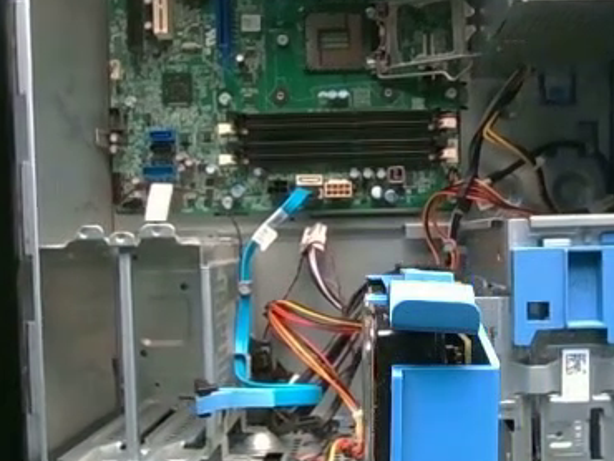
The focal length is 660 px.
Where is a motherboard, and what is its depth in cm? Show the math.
Location: (292, 32)
Endpoints: (110, 36), (470, 36)
Apparent size = 470 − 110 = 360 px
True size ≈ 24.7 cm
Depth = focal length × true size ÷ apparent size = 660 × 24.7 ÷ 360 = 45.3 cm
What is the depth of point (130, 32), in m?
0.447
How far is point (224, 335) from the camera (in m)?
0.371
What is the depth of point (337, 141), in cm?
45.0
